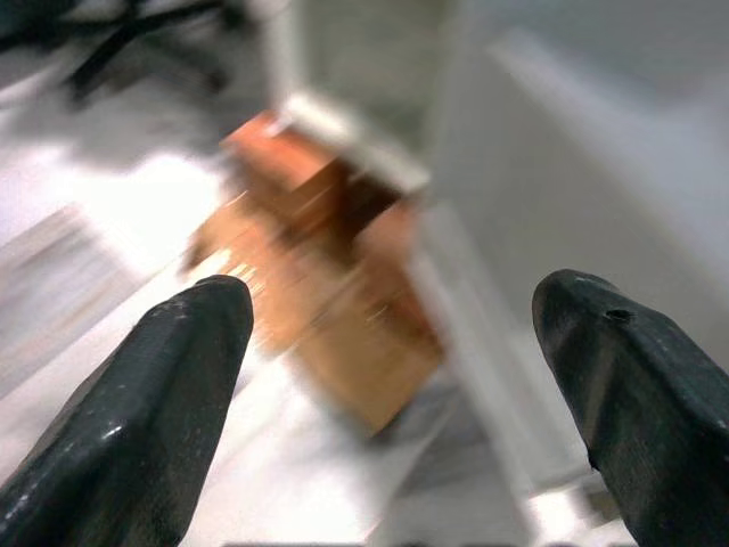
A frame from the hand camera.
Of pixel column 283, row 522 and the bricks at column 309, row 198, the one farther from the camera is the bricks at column 309, row 198.
The camera sees pixel column 65, row 331 at a depth of 0.85 meters.
Of pixel column 154, row 247 and pixel column 394, row 513, the lower depth value goes to pixel column 394, row 513.
Pixel column 583, row 414 is at a depth of 0.08 meters.
In camera coordinates, pixel column 120, row 294 has a depth of 0.89 meters.
